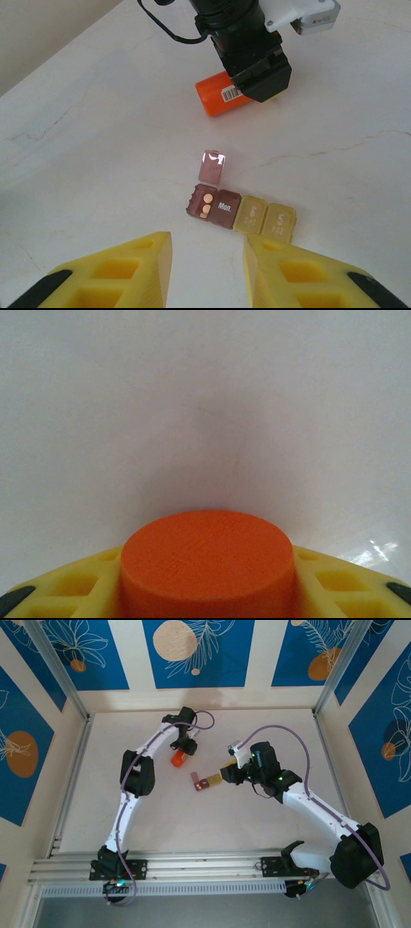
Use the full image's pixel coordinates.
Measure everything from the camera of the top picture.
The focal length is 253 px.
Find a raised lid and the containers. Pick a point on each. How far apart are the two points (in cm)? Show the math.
Raised lid: pixel (212, 165), depth ≈ 29.4 cm
Containers: pixel (241, 213), depth ≈ 26.6 cm
Offset across the image ≈ 5.7 cm
Depth offset = 29.4 - 26.6 = 2.8 cm
Straight-line distance = √(offset across the image² + depth offset²) = √(5.7² + 2.8²) = 6.4 cm
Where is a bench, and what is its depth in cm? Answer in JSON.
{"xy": [96, 160], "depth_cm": 38.5}
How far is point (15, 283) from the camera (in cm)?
31.7
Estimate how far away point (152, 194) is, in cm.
33.3
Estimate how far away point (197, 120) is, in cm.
37.5
